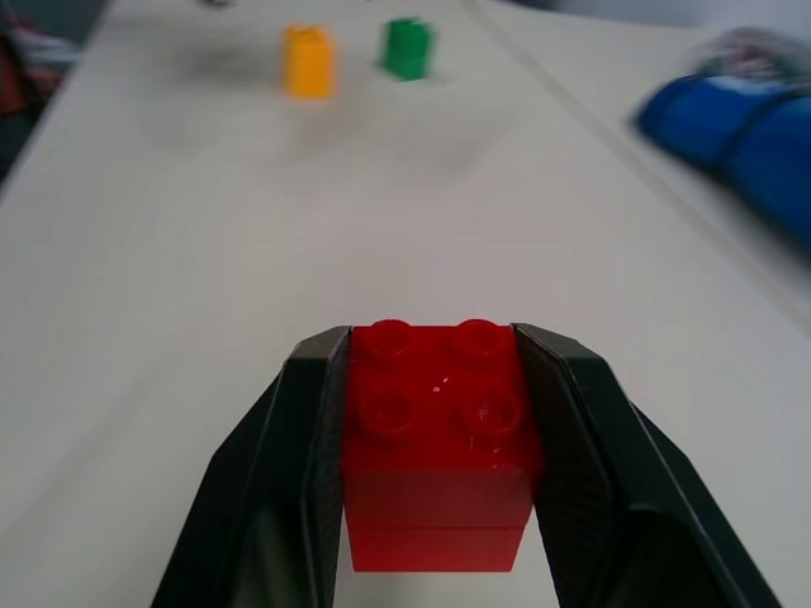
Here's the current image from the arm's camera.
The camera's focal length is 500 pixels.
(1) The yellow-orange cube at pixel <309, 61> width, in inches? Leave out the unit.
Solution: 1.3
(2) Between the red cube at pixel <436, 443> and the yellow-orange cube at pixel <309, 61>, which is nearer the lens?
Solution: red cube
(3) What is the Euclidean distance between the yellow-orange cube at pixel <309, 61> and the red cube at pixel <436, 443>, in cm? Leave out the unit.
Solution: 32.2
